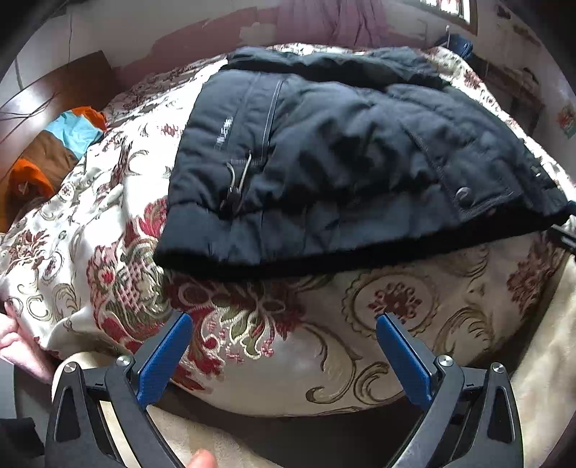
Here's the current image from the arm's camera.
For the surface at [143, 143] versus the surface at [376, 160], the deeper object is the surface at [143, 143].
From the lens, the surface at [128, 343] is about 4.5 inches away.
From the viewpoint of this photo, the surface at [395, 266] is 6.1 inches away.
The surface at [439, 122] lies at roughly 5.5 inches from the camera.
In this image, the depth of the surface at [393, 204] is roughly 5.3 inches.
